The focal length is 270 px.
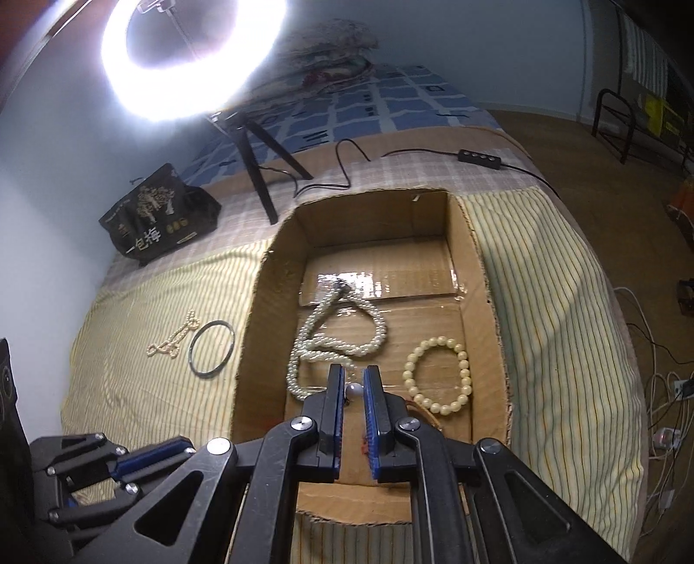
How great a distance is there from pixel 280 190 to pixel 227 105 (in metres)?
0.181

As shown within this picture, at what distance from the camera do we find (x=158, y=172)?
0.306 m

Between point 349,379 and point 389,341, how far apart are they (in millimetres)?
48

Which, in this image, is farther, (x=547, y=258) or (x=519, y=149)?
(x=519, y=149)

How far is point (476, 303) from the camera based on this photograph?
18.6cm

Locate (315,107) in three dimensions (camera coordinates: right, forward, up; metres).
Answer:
(-0.115, 0.732, 0.664)

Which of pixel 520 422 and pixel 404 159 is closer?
pixel 520 422

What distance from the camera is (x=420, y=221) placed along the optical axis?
0.262m

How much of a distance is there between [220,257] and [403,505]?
14.42 inches

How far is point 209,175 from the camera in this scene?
2.026 ft

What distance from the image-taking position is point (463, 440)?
16.9 centimetres

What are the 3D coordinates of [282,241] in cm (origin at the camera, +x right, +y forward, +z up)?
(-6.6, 25.4, 5.9)

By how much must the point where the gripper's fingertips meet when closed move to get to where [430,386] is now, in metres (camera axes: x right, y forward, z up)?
(0.063, 0.069, -0.031)

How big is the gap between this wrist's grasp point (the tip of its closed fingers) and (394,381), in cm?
9.1

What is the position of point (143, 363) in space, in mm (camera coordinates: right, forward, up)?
(-303, 298, -91)

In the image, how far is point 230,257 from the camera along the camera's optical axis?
34.8 cm

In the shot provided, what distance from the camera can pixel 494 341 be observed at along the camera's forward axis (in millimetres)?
152

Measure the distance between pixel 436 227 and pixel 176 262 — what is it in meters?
0.420

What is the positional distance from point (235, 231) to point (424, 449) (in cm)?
41.3

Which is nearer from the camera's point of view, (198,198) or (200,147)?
(198,198)

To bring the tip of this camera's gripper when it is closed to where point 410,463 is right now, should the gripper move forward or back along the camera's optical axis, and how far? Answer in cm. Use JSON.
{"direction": "back", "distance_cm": 6.3}

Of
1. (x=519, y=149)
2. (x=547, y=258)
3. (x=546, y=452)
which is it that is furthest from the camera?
(x=519, y=149)

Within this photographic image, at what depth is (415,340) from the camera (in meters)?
0.223

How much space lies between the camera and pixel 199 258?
14.95 inches

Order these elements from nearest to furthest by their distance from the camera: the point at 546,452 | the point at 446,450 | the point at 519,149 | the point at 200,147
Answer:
1. the point at 446,450
2. the point at 546,452
3. the point at 519,149
4. the point at 200,147

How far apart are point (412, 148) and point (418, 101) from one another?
0.380m

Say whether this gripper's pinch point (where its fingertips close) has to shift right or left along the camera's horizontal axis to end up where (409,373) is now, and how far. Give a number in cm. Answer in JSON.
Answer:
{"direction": "right", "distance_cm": 4.6}
